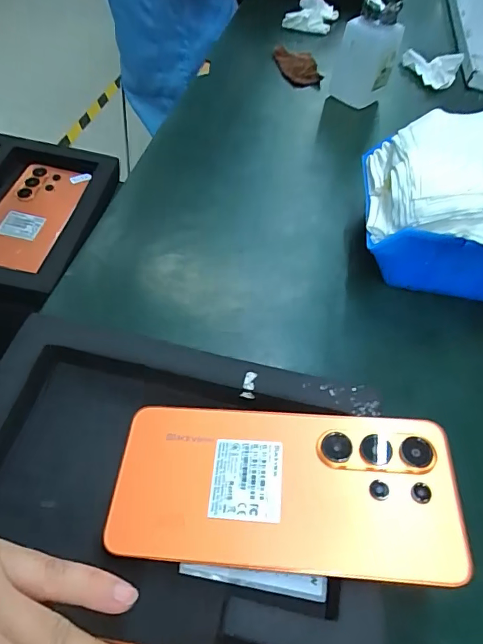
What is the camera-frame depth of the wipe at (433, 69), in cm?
56.9
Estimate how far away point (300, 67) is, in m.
0.543
